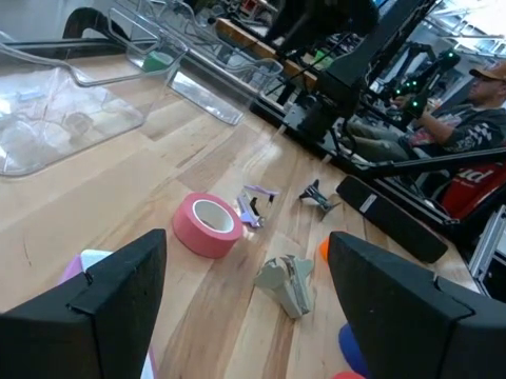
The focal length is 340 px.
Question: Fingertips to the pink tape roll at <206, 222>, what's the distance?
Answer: Around 8.5 in to the pink tape roll at <206, 222>.

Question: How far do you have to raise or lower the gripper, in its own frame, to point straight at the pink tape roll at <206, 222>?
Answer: In the gripper's frame, the vertical correction needed to align with the pink tape roll at <206, 222> is 3.2 in down.

